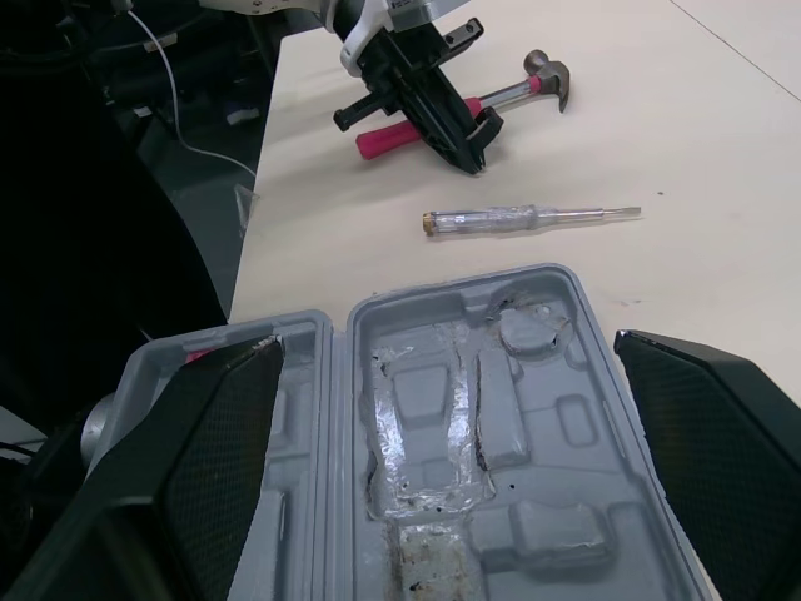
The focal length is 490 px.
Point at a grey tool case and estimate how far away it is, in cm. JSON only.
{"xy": [457, 453], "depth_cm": 21.1}
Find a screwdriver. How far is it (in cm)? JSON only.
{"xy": [496, 219], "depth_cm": 30.3}
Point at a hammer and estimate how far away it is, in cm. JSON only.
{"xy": [548, 74], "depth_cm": 37.9}
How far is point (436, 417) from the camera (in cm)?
22.4
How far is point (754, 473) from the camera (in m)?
0.06
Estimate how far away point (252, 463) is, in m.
0.08
